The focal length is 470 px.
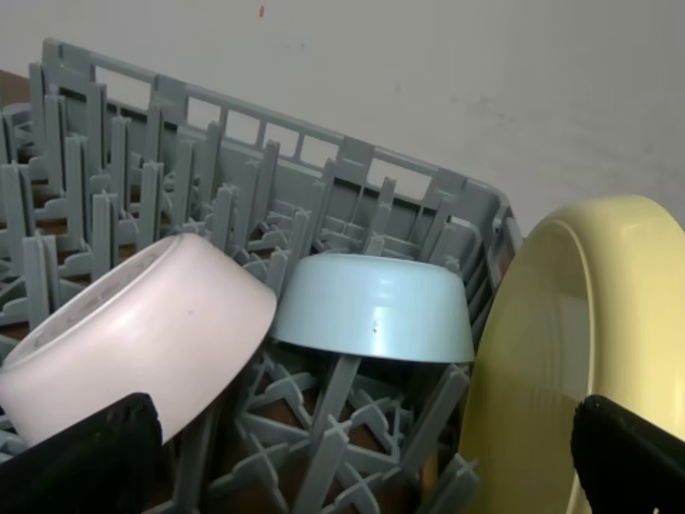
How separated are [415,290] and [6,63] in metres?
0.655

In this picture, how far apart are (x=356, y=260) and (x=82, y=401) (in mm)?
131

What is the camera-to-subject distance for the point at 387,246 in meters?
0.465

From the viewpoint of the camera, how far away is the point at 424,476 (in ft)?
0.843

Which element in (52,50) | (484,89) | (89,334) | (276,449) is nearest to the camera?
(89,334)

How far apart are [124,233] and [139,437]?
11.66 inches

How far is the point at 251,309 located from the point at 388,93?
16.76 inches

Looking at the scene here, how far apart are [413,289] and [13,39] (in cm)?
64.0

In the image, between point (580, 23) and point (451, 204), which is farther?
point (580, 23)

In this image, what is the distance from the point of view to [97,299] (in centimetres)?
19.8

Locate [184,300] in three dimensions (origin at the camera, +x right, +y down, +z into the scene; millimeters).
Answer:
(-61, 17, 182)

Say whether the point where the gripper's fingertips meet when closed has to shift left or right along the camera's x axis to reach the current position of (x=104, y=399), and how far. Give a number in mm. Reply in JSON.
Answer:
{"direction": "left", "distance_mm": 85}

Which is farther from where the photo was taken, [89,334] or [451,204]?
[451,204]

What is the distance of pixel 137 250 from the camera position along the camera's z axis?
13.88 inches

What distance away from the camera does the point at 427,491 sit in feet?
0.816

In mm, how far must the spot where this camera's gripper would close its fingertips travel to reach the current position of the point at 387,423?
193

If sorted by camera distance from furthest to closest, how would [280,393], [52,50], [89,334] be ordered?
[52,50] > [280,393] > [89,334]

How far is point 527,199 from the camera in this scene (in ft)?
1.928

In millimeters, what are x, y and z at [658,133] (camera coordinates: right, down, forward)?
(373, -146, 527)

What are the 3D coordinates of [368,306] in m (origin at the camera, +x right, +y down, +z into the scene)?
(0.013, 0.024, 0.223)

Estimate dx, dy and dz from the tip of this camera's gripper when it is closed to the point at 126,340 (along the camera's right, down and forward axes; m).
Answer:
(-0.080, -0.004, 0.072)

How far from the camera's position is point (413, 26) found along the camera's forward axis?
0.514 metres

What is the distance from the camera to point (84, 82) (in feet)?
1.496

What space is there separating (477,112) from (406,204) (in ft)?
0.579

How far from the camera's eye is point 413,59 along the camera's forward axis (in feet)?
1.737

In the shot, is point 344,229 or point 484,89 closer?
point 344,229

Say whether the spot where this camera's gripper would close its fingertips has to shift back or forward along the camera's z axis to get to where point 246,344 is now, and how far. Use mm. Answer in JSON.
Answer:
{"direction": "forward", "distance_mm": 88}
